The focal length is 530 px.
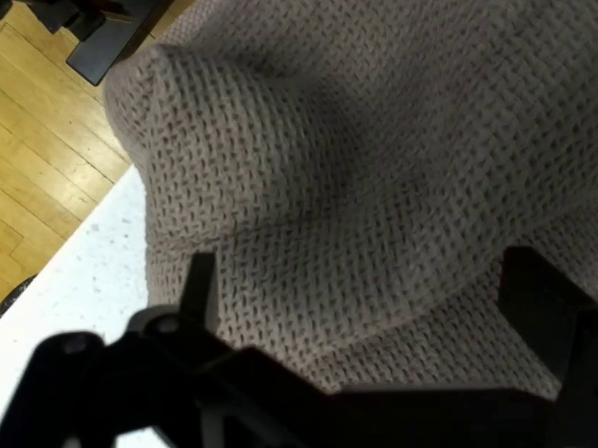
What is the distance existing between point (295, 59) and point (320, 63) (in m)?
0.010

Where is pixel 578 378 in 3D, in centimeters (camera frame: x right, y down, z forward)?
(4.6, 2.6, 9.1)

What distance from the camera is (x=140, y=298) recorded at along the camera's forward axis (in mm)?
249

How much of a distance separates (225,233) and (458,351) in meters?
0.109

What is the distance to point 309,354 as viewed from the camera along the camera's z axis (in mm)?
181

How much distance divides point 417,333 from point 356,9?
13.2 centimetres

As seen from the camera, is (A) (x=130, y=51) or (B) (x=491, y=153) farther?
(A) (x=130, y=51)

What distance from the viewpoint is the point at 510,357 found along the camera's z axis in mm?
225

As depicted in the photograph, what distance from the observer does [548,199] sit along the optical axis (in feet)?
0.558

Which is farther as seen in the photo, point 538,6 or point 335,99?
point 335,99

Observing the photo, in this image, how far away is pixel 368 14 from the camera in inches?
8.14

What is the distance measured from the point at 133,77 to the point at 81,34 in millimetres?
171

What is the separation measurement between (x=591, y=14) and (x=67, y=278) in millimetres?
231

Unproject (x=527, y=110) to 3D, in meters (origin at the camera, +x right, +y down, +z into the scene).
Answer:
(0.069, -0.034, 0.164)

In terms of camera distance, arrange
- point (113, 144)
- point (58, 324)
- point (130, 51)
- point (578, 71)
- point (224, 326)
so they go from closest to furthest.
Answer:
point (578, 71) → point (224, 326) → point (58, 324) → point (130, 51) → point (113, 144)

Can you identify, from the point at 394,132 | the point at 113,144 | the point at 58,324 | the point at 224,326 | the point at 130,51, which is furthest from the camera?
the point at 113,144

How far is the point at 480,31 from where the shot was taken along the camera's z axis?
17.4 cm

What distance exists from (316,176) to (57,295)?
5.64 inches

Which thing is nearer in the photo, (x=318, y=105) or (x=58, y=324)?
(x=318, y=105)

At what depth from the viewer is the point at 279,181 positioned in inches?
7.28

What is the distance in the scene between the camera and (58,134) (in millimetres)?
1049

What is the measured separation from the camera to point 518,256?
15.0 centimetres

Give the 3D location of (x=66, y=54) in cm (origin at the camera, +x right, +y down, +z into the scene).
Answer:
(-45.6, -33.3, 99.9)
